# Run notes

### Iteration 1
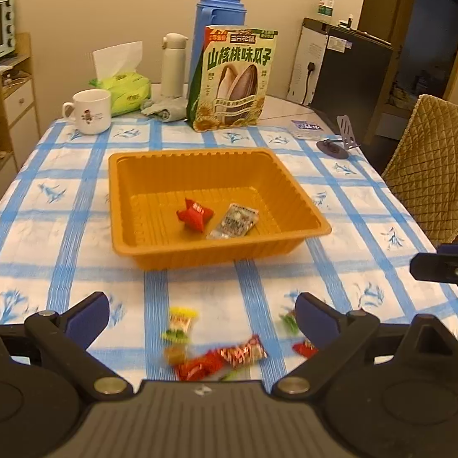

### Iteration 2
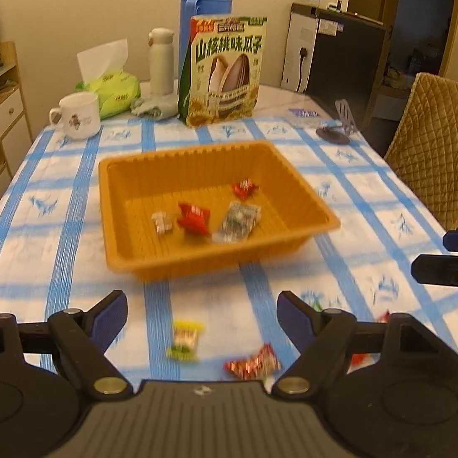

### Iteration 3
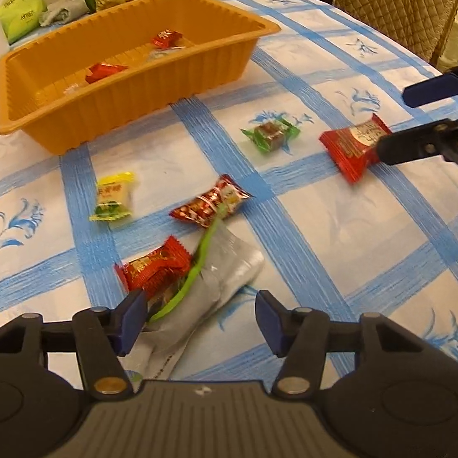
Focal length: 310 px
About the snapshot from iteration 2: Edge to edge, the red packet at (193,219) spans 4.0 centimeters.
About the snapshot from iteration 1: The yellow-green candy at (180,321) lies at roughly 32.5 centimeters from the camera.
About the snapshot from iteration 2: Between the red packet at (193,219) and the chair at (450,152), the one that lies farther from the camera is the chair.
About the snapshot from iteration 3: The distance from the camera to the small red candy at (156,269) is 17.6 centimeters.
